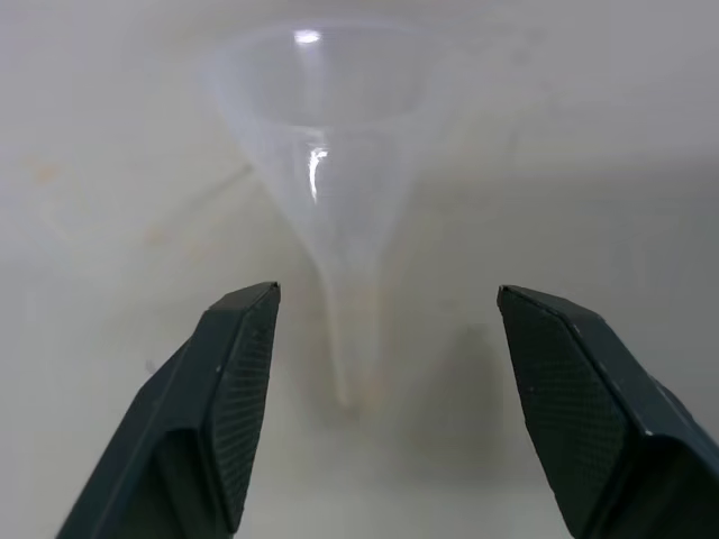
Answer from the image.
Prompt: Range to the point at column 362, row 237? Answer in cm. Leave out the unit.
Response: 11.1

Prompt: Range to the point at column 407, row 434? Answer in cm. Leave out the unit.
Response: 9.3

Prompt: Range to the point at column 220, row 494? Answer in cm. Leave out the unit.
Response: 6.3

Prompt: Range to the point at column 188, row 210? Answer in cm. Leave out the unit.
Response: 13.1

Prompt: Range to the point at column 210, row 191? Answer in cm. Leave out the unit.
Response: 13.1

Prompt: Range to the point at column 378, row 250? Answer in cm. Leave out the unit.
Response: 11.0

